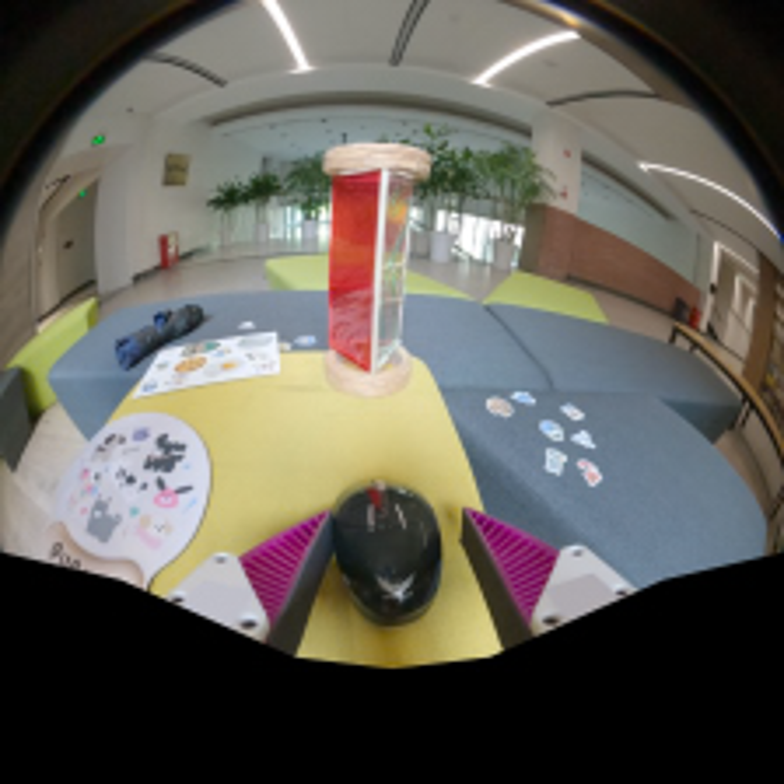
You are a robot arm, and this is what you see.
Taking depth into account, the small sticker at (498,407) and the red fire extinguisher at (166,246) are 5544mm apart.
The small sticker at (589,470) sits 312mm from the camera.
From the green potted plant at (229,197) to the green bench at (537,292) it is 6328mm.
